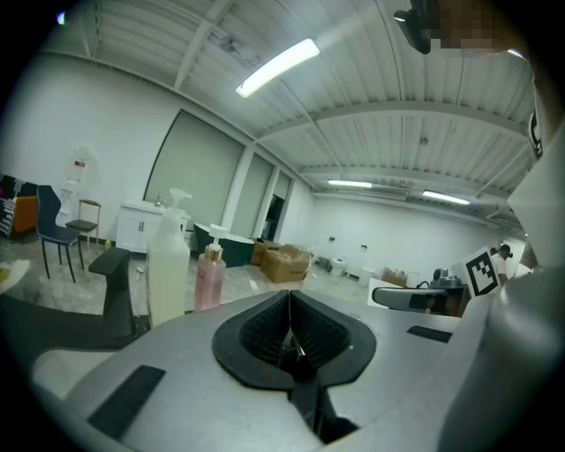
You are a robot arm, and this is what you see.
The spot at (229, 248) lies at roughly 2205 millimetres from the camera.
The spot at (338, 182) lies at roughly 3417 millimetres from the camera.
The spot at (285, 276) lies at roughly 2369 millimetres from the camera.
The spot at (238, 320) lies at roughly 59 millimetres from the camera.
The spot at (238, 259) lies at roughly 2429 millimetres from the camera.
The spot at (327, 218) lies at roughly 4701 millimetres from the camera.
